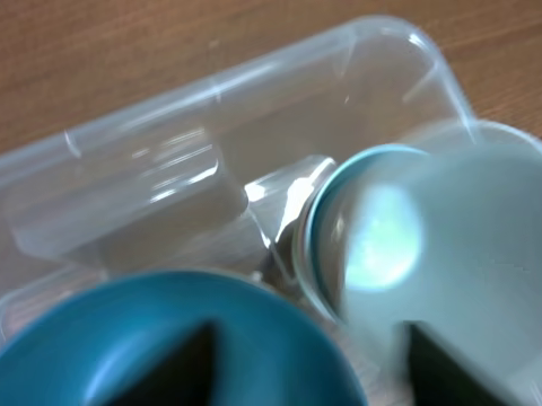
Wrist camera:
In this image, how far are the gripper's fingertips from the blue bowl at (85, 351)?
5.7 in

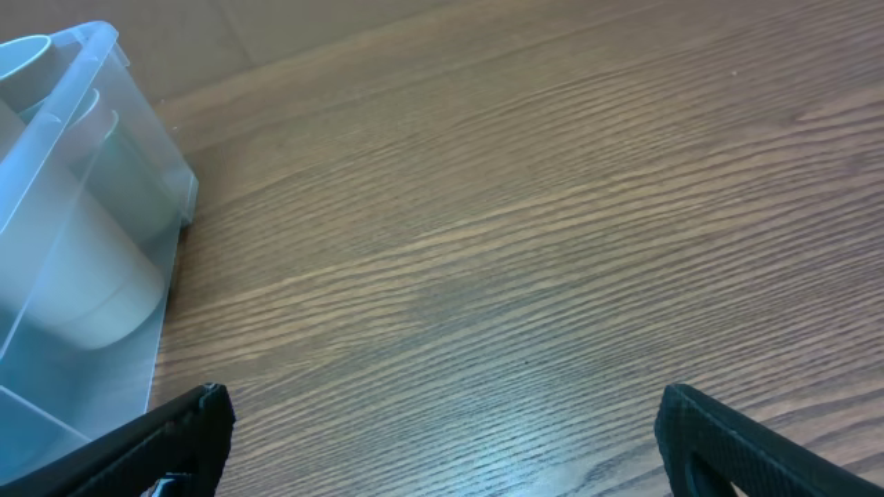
In this image, how far are the gripper's fingertips from the container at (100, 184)?
11.1 in

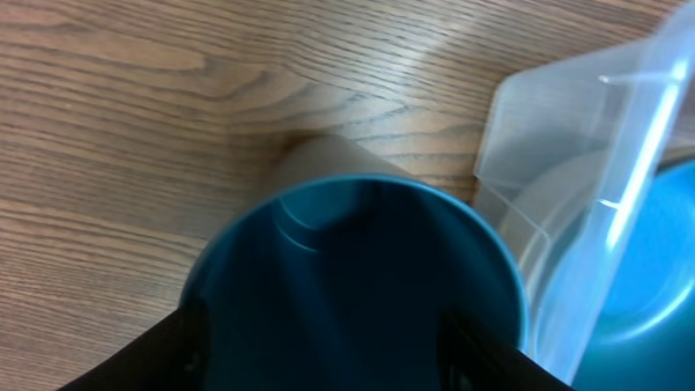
In this image, how far are the gripper's fingertips from the container at (588, 107)?
9.1 in

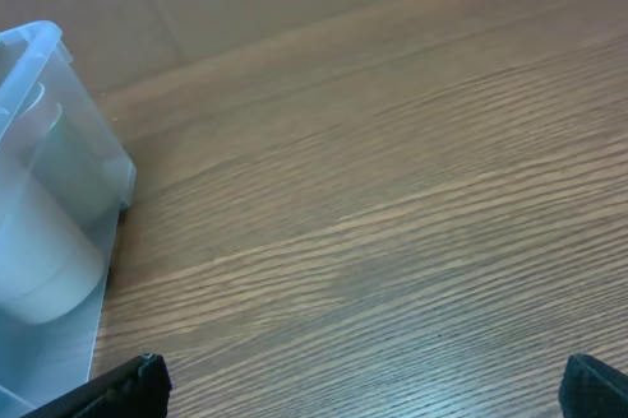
In this image, how far are the gripper's fingertips from the container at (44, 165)?
11.1 in

